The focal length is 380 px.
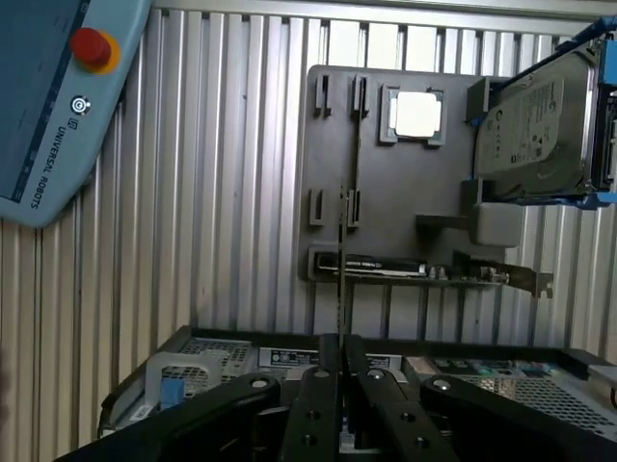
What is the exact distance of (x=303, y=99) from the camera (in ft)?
1.26

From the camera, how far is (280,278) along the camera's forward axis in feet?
1.28

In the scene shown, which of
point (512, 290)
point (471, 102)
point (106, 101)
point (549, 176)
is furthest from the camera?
point (512, 290)

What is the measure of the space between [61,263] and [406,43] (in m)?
0.42

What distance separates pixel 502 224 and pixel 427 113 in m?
0.16

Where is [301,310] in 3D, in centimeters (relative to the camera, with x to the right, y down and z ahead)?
(-0.7, 7.7, 39.3)

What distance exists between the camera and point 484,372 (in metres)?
0.35

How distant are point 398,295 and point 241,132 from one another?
23.4 cm

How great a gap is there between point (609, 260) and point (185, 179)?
45.4 cm

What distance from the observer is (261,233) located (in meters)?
0.39

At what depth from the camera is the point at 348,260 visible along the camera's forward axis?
1.033 feet

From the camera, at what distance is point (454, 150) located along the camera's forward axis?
38.2cm

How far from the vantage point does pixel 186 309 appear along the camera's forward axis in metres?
0.39

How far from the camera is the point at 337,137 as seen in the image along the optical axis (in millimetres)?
379

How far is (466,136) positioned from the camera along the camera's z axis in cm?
38.1

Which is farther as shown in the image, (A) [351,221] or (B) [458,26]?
(B) [458,26]

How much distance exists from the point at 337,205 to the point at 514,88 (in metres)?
0.18

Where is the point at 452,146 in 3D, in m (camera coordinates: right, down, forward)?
(0.146, -0.090, 0.381)

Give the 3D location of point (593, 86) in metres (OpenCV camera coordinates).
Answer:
(0.180, -0.094, 0.236)

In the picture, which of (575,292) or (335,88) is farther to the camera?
(575,292)

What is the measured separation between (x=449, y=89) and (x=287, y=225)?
0.21m

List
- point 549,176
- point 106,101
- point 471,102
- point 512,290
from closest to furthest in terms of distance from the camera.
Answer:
point 549,176 < point 106,101 < point 471,102 < point 512,290
